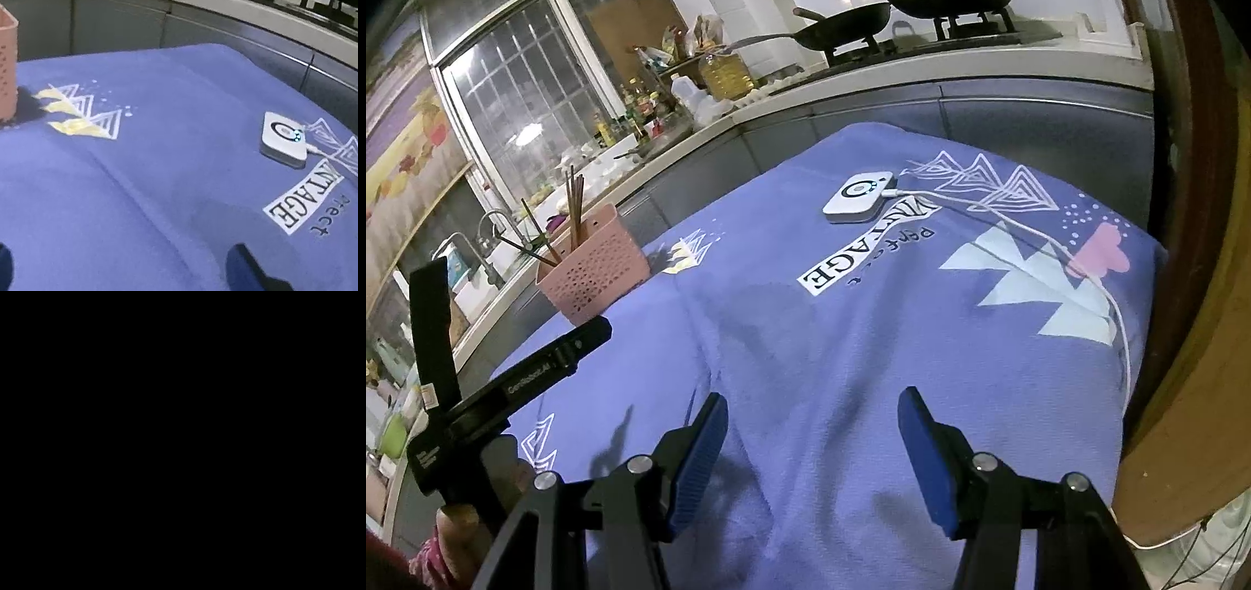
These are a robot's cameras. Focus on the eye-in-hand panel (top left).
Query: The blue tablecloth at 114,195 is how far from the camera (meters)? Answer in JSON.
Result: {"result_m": 0.247}
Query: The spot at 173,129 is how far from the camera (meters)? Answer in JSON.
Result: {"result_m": 0.352}
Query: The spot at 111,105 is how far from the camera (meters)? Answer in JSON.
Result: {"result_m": 0.366}
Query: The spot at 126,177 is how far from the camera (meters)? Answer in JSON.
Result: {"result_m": 0.268}
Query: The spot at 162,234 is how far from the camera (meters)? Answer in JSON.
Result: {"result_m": 0.227}
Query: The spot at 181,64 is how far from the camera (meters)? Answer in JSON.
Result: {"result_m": 0.541}
